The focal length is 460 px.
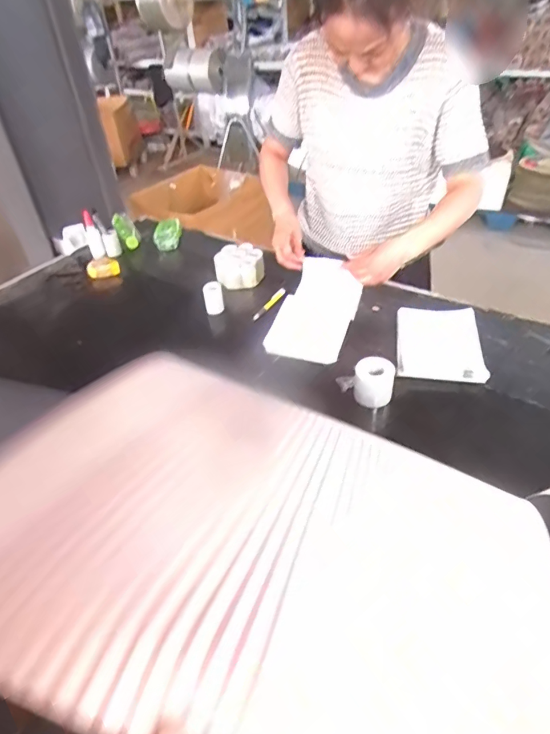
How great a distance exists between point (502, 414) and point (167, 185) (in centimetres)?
219.9

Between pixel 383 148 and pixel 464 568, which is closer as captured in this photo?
pixel 464 568

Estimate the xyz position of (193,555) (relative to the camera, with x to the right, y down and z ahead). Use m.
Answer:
(-0.064, 0.147, 0.354)

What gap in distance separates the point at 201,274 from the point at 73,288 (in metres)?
0.330

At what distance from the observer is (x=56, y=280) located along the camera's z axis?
4.011 ft

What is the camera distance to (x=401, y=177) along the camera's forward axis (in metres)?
1.046

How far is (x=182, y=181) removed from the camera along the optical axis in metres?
2.463

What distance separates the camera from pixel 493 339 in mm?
954

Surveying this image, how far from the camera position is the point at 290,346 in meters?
0.961

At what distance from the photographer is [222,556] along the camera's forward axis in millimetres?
374

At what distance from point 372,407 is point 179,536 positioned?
1.715 ft

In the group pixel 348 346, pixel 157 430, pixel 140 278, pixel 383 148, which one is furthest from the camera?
pixel 140 278

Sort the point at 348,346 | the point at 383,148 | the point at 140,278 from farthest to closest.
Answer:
the point at 140,278
the point at 383,148
the point at 348,346

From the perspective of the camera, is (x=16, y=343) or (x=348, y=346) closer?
(x=348, y=346)

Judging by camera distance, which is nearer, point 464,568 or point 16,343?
point 464,568

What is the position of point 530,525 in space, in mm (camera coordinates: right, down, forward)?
(270, 168, 483)

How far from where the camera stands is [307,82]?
101.3 cm

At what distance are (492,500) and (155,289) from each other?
958 mm

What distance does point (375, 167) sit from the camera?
105.2 centimetres

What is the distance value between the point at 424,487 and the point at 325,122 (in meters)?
0.914

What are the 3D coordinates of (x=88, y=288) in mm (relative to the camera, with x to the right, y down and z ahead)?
(-484, -204, 1186)

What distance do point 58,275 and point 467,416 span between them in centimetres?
109.8

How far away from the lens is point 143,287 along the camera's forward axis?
1203 mm
